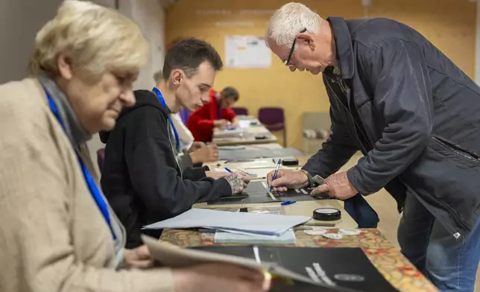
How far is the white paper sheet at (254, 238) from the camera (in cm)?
134.1
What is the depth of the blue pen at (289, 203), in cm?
179.0
